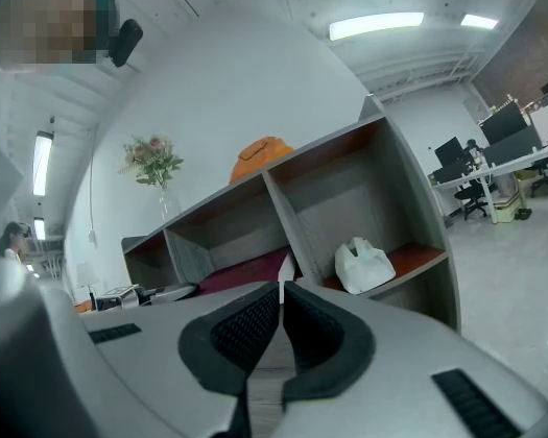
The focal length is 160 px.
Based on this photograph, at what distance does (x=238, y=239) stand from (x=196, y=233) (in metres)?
0.137

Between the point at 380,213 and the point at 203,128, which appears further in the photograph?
the point at 203,128

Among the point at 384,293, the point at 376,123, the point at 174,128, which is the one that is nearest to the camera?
the point at 376,123

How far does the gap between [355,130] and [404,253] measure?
0.919ft

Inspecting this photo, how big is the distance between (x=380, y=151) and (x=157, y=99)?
108.8cm

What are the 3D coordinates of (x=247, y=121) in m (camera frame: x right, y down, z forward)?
(-0.087, -0.309, 0.447)

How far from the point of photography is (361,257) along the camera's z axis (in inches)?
10.03

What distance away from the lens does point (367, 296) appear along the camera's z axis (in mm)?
234

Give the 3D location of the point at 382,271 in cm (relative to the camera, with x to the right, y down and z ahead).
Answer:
(18.3, 9.4, 23.1)

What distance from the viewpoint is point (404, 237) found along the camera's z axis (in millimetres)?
315

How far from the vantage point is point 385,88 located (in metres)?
2.018

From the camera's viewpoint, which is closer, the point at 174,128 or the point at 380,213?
the point at 380,213

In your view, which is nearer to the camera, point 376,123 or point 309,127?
point 376,123

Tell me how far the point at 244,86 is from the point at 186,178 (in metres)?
0.398

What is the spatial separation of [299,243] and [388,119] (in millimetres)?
287

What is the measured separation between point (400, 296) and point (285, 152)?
45.8 centimetres

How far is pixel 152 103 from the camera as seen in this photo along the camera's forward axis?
642 millimetres

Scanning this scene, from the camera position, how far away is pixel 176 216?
1.210 feet

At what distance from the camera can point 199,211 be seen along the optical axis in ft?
1.201

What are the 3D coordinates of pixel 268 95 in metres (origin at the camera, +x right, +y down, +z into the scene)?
(-0.022, -0.398, 0.423)

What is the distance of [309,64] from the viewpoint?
376 mm

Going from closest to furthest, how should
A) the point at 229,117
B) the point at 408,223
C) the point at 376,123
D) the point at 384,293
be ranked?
the point at 376,123
the point at 408,223
the point at 384,293
the point at 229,117

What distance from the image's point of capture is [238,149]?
45.8 centimetres
